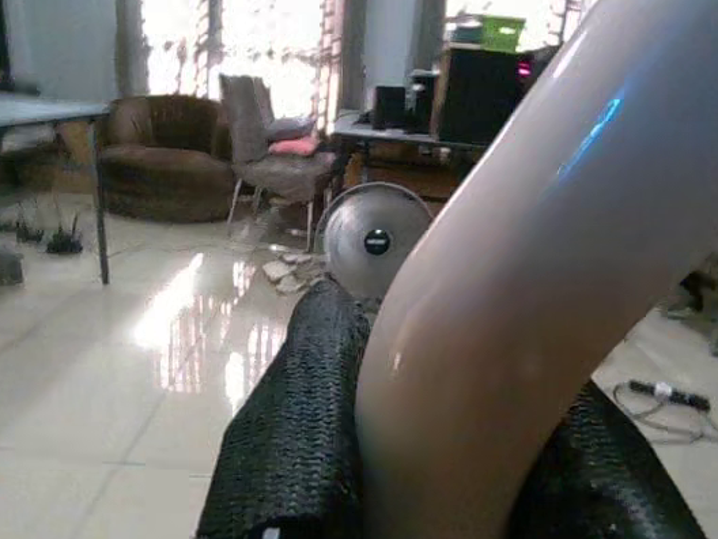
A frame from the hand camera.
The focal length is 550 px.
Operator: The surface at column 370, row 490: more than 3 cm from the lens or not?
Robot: Yes.
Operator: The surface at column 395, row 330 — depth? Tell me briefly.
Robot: Looks like 6.2 cm.
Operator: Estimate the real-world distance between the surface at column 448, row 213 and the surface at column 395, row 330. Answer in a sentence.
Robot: The distance is about 1.5 cm.
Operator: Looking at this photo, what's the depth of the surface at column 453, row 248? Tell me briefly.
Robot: Around 6.0 cm.
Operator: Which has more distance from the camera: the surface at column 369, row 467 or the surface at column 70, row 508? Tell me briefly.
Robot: The surface at column 70, row 508.
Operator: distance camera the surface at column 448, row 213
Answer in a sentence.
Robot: The surface at column 448, row 213 sits about 6.5 cm away.
